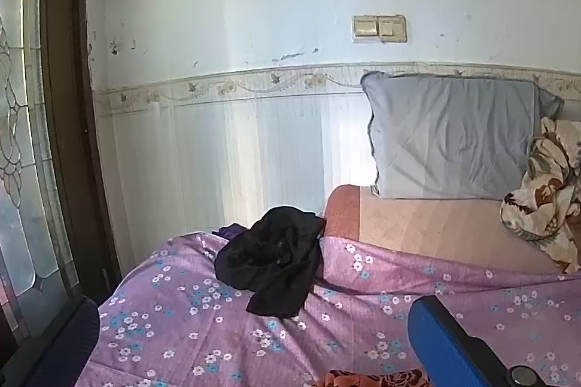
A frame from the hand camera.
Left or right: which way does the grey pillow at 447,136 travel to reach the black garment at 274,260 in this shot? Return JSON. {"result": "left"}
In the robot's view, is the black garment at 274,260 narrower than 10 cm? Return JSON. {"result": false}
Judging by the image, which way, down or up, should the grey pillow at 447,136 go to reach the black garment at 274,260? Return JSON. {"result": "down"}
